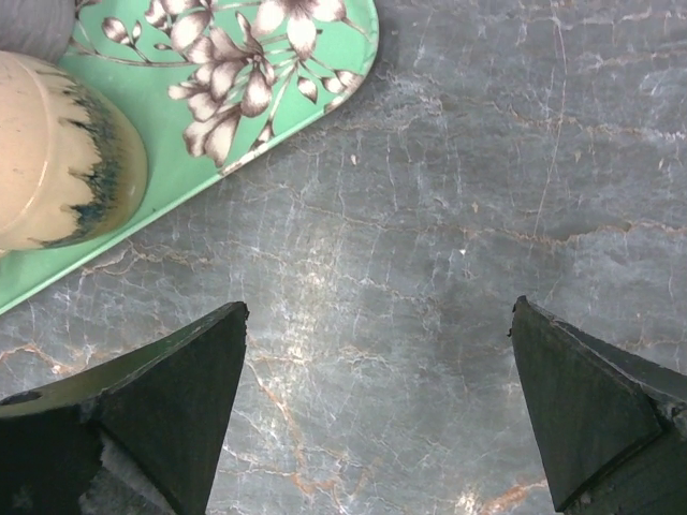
- Is the green flowered tray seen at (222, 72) left or right of the gripper, and by how much?
- 9 cm left
- what sideways move puts the gripper in line with the tall cream mug?
- 16 cm left
- In the approach direction, what's the distance between the fingertips and the tall cream mug?
- 9 cm
- How much more forward travel do the fingers need to be level with the green flowered tray?
- 18 cm
